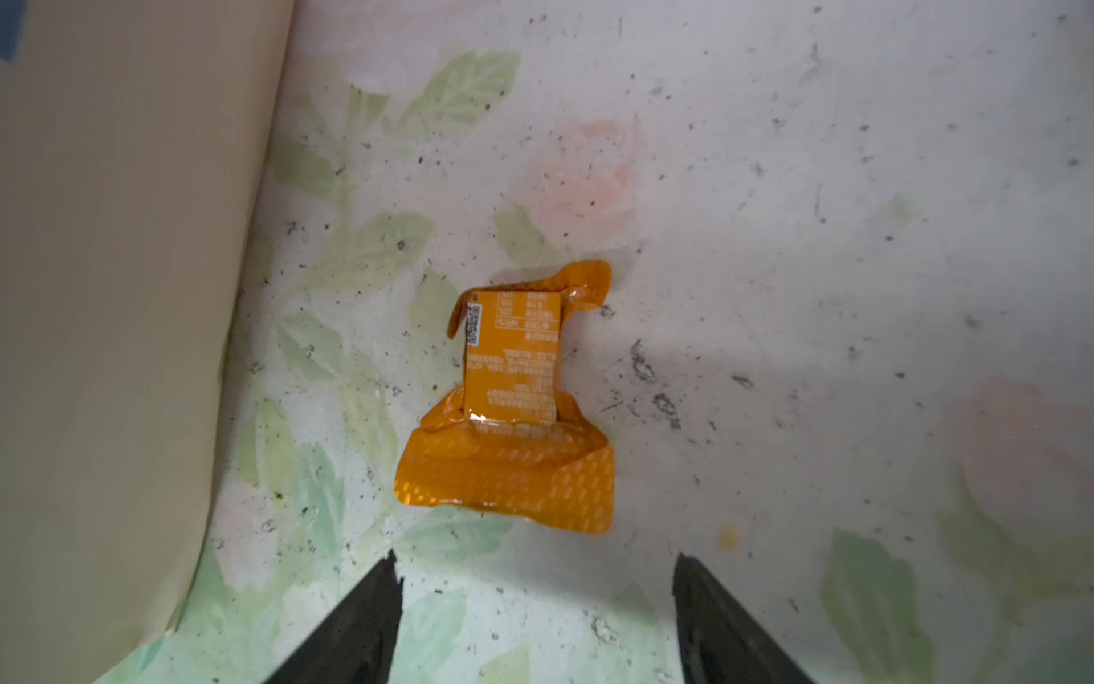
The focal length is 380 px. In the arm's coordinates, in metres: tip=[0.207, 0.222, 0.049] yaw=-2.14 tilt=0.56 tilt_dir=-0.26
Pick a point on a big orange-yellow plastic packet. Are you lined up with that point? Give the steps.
Big orange-yellow plastic packet: pixel (507, 450)
Where the gripper would land: (555, 521)
Gap right in the image ≈ -0.013 m
Gap up in the image ≈ 0.025 m
Image right, in the arm's axes = (cos(yaw), sin(yaw)) = (cos(-2.14), sin(-2.14)) = (-0.539, -0.842)
Image up, in the arm's axes = (-sin(yaw), cos(yaw)) = (0.842, -0.539)
Move = gap right × image right + gap up × image up = -0.013 × (-0.539, -0.842) + 0.025 × (0.842, -0.539) = (0.028, -0.003) m
Target = tip + move = (0.207, 0.222) + (0.028, -0.003) = (0.235, 0.219) m
Distance to move = √(0.028² + (-0.003)²) = 0.028 m
Lined up (within 0.02 m)? 0.028 ≥ 0.02, so no
